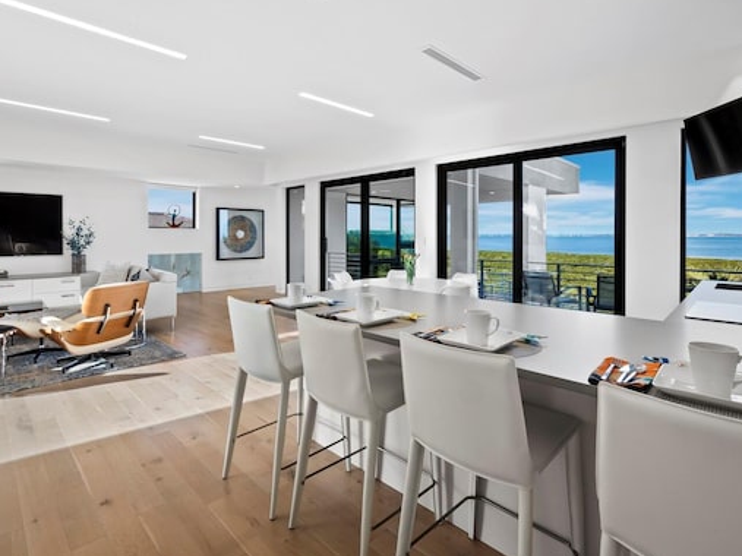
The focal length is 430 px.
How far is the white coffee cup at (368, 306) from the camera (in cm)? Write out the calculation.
Edges: (367, 292), (367, 320)
Physical span ≈ 11.9 cm
Span in the image = 320 - 292 = 28 px
Distance = focal length · physical span / span in the image = 430 · 11.9 / 28 = 182.8 cm
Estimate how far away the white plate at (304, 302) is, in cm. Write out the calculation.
Edges: (269, 303), (331, 302)
Physical span ≈ 31.3 cm
Span in the image = √((331 - 269)² + (303 - 302)²) = 62 px
Distance = focal length · physical span / span in the image = 430 · 31.3 / 62 = 217.1 cm
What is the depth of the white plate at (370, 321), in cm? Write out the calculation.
Edges: (337, 319), (415, 317)
Physical span ≈ 33.7 cm
Span in the image = √((415 - 337)² + (319 - 317)²) = 78 px
Distance = focal length · physical span / span in the image = 430 · 33.7 / 78 = 185.8 cm
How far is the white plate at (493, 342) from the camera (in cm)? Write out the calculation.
Edges: (436, 337), (523, 340)
Physical span ≈ 28.5 cm
Span in the image = √((523 - 436)² + (340 - 337)²) = 87 px
Distance = focal length · physical span / span in the image = 430 · 28.5 / 87 = 140.9 cm
